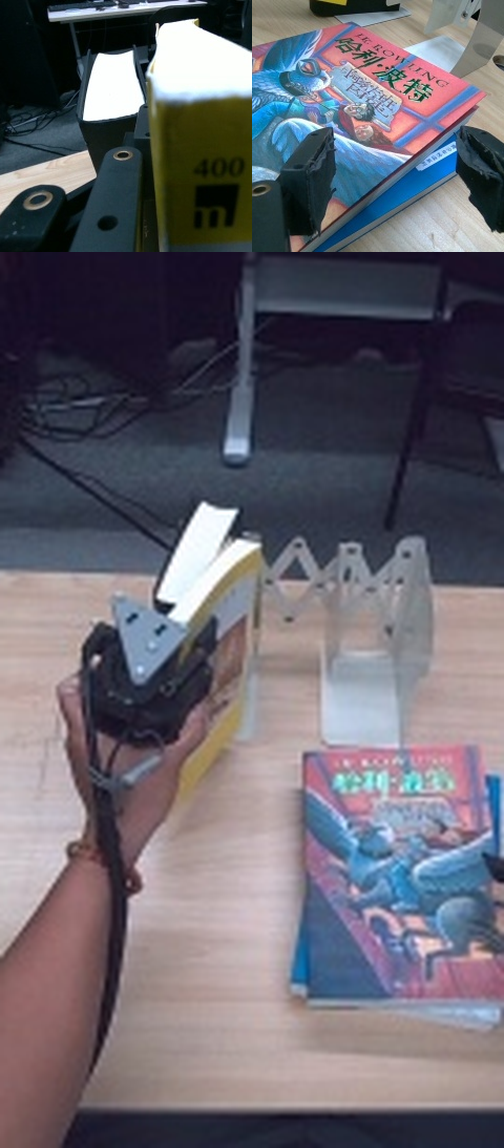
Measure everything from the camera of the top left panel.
Q: How far is the point at [142, 54] to the standing black book at [108, 100]?
a) 6.4 meters b) 1.9 meters c) 2.8 meters d) 4.3 meters
A: b
Q: Give me the depth of the point at [66, 99].
a) 2.0 meters b) 1.1 meters c) 6.7 meters d) 3.7 meters
A: a
Q: In the actual world, the point at [134, 102] is how far from the point at [72, 54]?
a) 2.7 meters b) 1.8 meters
A: b
Q: depth from camera for the point at [70, 48]
a) 1.8 meters b) 1.2 meters
A: a
Q: Tell which is farther away: the standing black book at [108, 100] or the point at [245, 32].
a) the point at [245, 32] b) the standing black book at [108, 100]
A: a
